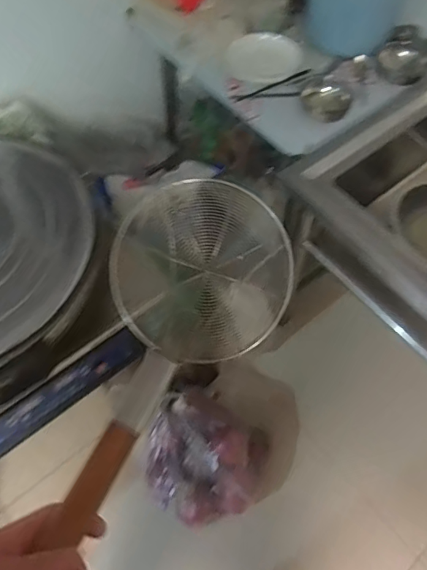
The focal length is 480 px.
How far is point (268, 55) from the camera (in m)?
1.232
